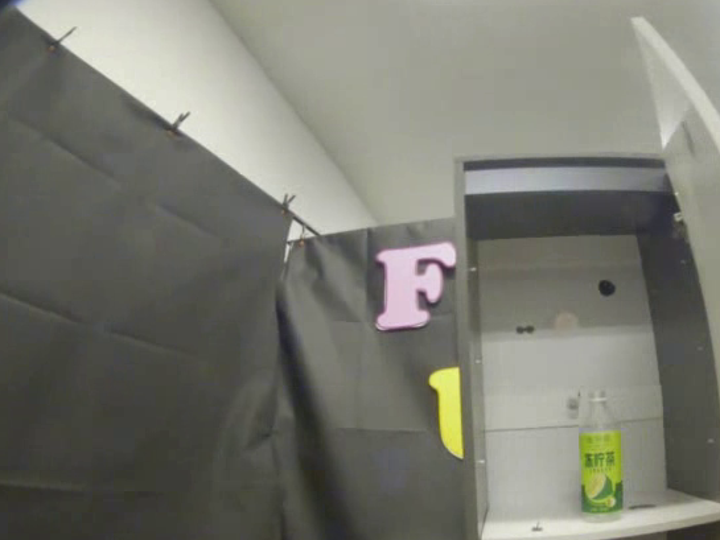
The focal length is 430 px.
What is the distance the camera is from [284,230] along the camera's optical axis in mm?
1733

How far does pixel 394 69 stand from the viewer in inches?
89.96

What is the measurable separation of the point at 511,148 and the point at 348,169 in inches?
49.94

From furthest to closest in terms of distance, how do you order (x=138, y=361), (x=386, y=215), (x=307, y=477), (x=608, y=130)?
(x=386, y=215), (x=608, y=130), (x=307, y=477), (x=138, y=361)

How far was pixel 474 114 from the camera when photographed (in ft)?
8.412

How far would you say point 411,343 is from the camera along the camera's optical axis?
1265 millimetres

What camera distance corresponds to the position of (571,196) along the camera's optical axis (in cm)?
67.0

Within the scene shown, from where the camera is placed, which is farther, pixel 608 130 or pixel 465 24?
pixel 608 130

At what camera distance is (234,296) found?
52.25 inches

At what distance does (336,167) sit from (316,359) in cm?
214.2

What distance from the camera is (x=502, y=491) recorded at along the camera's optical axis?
26.06 inches

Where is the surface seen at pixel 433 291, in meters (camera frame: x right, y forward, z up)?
(0.242, 1.370, -0.078)

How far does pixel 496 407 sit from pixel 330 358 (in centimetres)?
66.6

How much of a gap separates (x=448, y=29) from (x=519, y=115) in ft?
2.895

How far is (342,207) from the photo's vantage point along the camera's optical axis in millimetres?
3094

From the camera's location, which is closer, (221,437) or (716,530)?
(716,530)

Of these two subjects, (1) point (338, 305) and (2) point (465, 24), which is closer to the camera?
(1) point (338, 305)

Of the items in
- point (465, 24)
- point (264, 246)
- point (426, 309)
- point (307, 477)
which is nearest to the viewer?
point (307, 477)

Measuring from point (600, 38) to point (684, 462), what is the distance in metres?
2.334

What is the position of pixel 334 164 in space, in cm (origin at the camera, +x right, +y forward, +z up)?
(-22.4, 316.1, 91.8)

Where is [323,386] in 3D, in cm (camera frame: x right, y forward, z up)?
(-12.5, 125.4, -39.8)

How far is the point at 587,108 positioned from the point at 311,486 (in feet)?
9.048

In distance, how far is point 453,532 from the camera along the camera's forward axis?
86.4 cm
